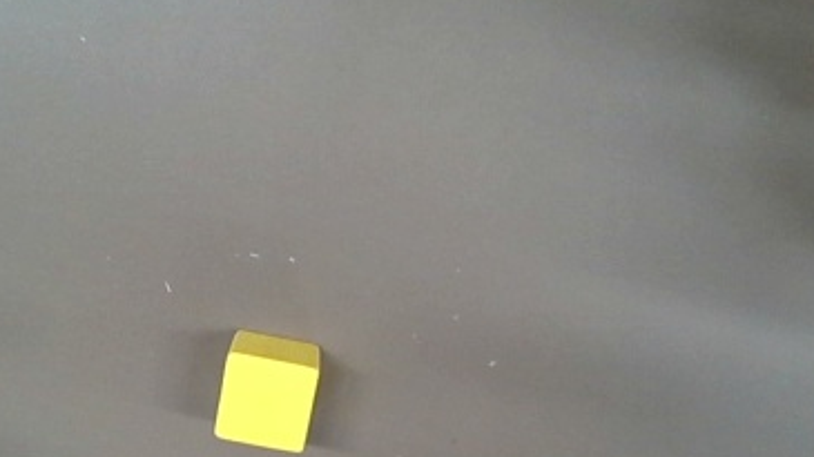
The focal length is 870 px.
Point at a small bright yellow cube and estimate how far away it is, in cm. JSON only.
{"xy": [270, 371], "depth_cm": 46.3}
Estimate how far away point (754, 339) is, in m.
0.49
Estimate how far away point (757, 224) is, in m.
0.47
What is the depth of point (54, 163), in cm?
48.2
